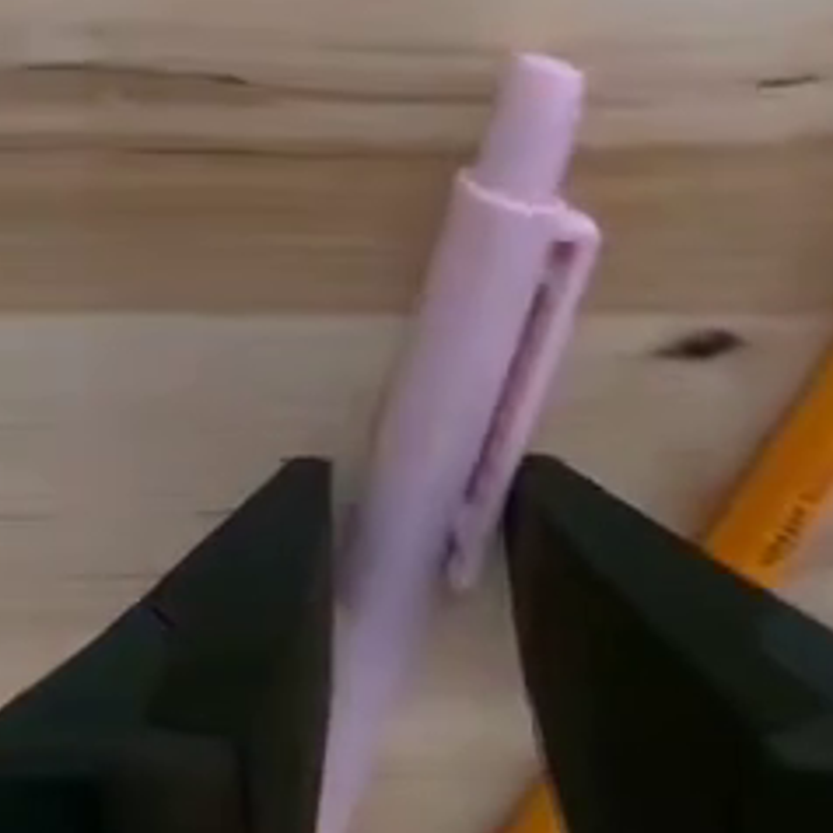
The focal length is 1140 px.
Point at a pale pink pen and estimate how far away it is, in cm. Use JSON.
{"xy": [512, 260], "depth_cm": 10.0}
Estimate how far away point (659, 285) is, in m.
0.11
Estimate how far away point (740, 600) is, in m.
0.08
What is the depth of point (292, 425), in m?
0.11
